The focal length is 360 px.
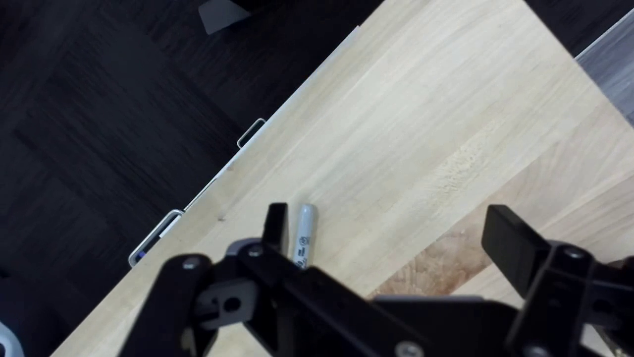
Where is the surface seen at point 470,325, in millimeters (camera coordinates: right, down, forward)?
(36, 35, 87)

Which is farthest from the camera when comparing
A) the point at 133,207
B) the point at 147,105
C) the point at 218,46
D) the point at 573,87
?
the point at 133,207

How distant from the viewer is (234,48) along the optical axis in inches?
43.35

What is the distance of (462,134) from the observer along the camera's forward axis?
25.9 centimetres

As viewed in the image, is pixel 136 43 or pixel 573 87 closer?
pixel 573 87

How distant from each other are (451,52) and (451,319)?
0.679 feet

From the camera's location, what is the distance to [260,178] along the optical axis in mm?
284

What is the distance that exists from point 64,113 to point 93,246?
0.481m

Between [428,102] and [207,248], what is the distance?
20.9 centimetres

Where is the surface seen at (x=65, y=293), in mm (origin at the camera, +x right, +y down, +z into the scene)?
(-974, 434, 1394)

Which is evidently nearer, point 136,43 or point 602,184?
point 602,184

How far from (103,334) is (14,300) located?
1.366 meters

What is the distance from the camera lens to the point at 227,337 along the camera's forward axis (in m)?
0.323

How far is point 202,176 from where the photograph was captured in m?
1.221

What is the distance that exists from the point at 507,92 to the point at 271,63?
942 millimetres

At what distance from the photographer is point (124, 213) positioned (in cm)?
128.9

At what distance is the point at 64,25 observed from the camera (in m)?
1.144

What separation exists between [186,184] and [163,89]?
319mm

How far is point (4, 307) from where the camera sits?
49.52 inches

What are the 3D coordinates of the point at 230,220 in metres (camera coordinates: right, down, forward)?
(-0.072, 0.033, 0.295)

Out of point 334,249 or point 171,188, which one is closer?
point 334,249

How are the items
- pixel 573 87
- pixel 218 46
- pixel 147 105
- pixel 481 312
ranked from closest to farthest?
1. pixel 481 312
2. pixel 573 87
3. pixel 218 46
4. pixel 147 105

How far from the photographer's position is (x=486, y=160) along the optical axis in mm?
261
